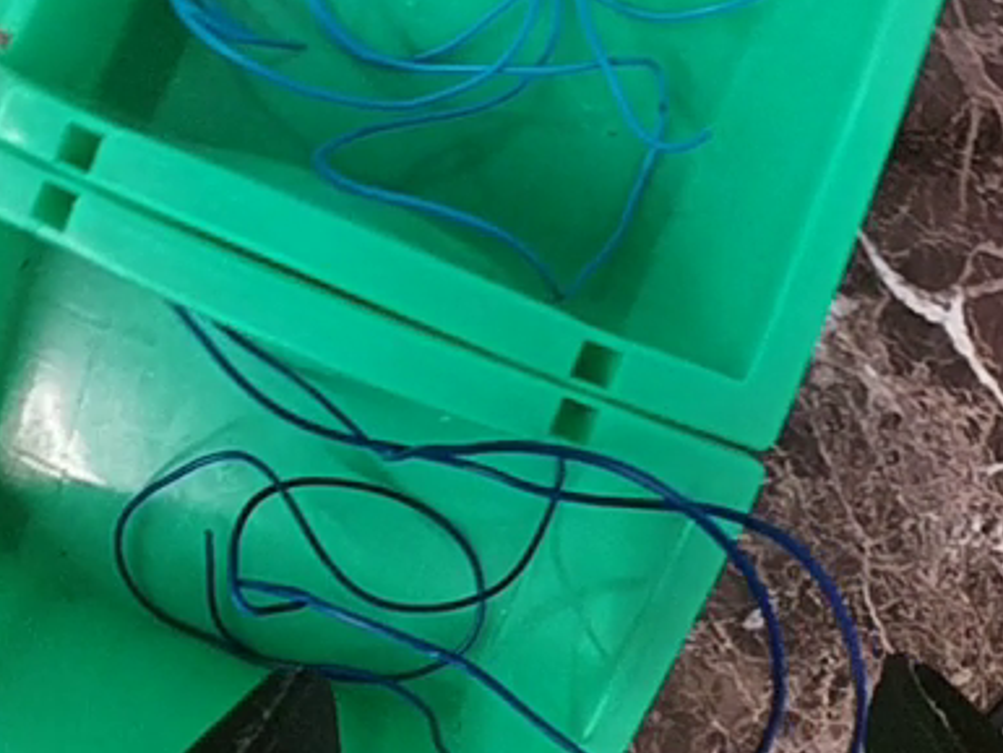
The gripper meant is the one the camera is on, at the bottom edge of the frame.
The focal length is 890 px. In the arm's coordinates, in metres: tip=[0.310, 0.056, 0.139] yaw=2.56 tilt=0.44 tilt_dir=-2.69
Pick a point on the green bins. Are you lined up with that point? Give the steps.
Green bins: pixel (24, 134)
Spot straight below the gripper: (489, 459)
Offset right in the image ≈ -0.080 m
Offset up in the image ≈ 0.071 m
Image right, in the arm's axes = (cos(yaw), sin(yaw)) = (cos(2.56), sin(2.56)) = (-0.836, 0.549)
Image up, in the arm's axes = (-sin(yaw), cos(yaw)) = (-0.549, -0.836)
Move = offset right · image right + offset up · image up = -0.080 · (-0.836, 0.549) + 0.071 · (-0.549, -0.836) = (0.028, -0.103) m
Target = tip + move = (0.310, 0.056) + (0.028, -0.103) = (0.338, -0.047) m
Distance to move = √(0.028² + (-0.103)²) = 0.107 m
Lined up (within 0.02 m)? 0.107 ≥ 0.02, so no
